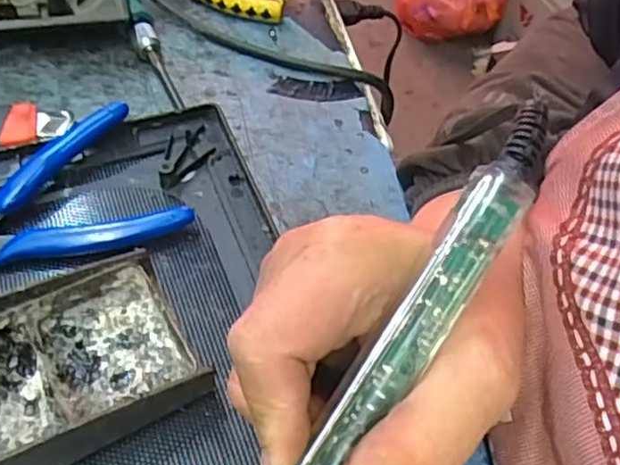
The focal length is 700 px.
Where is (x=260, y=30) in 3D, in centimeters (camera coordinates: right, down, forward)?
(-3.2, -13.0, 44.3)

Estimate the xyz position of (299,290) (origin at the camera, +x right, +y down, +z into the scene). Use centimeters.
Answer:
(-0.3, 1.7, 21.4)

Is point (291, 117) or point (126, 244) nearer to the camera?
point (126, 244)

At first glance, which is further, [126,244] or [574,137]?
[126,244]

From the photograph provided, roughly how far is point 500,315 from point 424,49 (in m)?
1.55

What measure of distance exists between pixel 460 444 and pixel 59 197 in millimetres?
234

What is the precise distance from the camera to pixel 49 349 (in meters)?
0.29

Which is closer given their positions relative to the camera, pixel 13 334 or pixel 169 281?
pixel 13 334

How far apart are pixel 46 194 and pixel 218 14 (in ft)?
0.57

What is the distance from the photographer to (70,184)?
13.86 inches

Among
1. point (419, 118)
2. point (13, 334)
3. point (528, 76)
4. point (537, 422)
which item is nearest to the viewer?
point (537, 422)

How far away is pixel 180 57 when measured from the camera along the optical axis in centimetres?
42.8

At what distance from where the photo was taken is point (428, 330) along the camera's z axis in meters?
0.22

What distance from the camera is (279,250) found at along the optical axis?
0.24 m

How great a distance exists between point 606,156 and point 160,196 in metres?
0.21

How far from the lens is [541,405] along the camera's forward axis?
0.26 m

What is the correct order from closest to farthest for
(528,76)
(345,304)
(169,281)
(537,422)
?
(345,304) < (537,422) < (169,281) < (528,76)

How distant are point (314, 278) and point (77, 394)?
0.13 meters

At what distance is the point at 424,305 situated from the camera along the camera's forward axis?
22.0cm

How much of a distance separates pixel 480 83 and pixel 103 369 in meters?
0.25

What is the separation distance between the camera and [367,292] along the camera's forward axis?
0.22m

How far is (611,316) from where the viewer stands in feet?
0.75

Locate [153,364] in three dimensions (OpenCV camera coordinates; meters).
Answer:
(-0.066, 0.056, 0.296)
